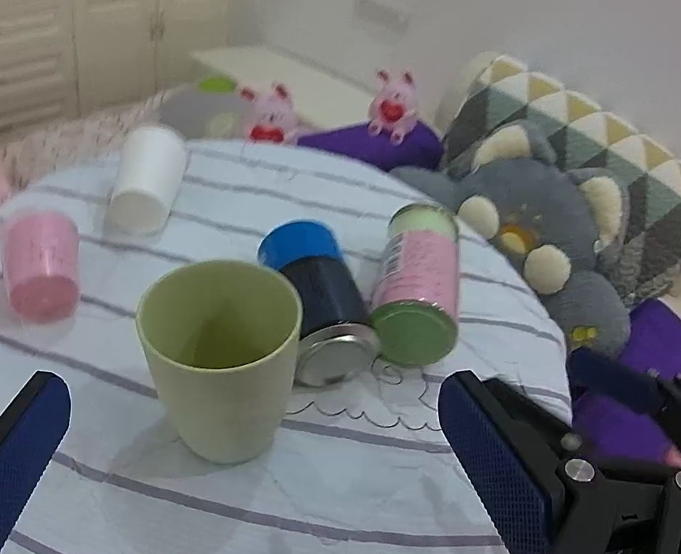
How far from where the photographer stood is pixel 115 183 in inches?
13.61

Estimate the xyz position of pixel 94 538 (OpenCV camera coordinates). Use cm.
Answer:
(-12.2, 14.4, 18.3)

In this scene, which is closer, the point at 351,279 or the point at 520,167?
the point at 351,279

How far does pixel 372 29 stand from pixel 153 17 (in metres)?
1.02

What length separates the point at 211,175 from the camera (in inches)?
18.15

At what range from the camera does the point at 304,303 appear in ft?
0.92

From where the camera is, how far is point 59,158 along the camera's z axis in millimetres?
1144

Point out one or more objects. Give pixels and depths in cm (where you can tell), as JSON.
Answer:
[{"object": "pink-green can", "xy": [418, 292], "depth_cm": 30.0}, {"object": "pale green cup", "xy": [222, 358]}, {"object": "pink cup", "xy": [40, 263], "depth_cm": 25.4}, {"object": "grey plush cushion", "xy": [545, 241], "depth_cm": 81.0}, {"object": "blue-topped black can", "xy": [323, 303], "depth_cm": 27.9}, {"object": "round striped table", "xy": [262, 532], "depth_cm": 21.6}]

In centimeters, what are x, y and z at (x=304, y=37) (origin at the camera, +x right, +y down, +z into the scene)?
(-11.3, -95.0, 160.7)

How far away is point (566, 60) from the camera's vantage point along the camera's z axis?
3.183 feet

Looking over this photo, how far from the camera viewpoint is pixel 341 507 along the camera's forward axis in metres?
0.24

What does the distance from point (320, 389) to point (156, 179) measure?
222 mm

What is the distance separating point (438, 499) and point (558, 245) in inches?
26.76

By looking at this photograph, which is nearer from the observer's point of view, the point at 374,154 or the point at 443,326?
the point at 443,326

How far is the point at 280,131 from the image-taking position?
74.3 cm

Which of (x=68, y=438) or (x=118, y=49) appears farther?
(x=118, y=49)

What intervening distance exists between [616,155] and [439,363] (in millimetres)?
806

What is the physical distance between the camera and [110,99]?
5.678ft
